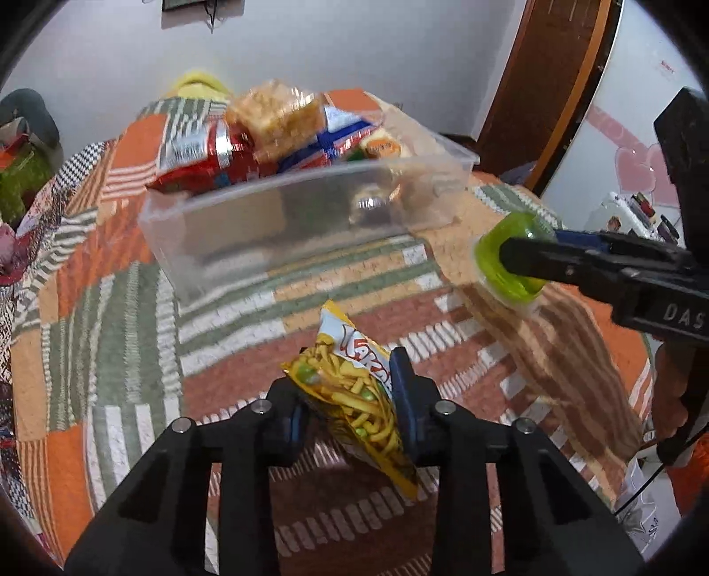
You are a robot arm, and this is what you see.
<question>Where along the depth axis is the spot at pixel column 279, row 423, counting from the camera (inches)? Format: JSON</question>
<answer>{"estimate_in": 2.9}</answer>
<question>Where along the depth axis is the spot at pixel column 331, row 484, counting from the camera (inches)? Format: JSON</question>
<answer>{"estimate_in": 4.0}</answer>
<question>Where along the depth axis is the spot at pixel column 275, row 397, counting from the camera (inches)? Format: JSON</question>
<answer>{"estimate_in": 3.4}</answer>
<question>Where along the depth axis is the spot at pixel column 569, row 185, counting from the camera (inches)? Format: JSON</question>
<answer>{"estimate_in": 35.7}</answer>
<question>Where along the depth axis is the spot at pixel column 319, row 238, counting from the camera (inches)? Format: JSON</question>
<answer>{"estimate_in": 7.7}</answer>
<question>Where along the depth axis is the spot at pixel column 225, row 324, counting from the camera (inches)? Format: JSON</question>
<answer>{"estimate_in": 6.4}</answer>
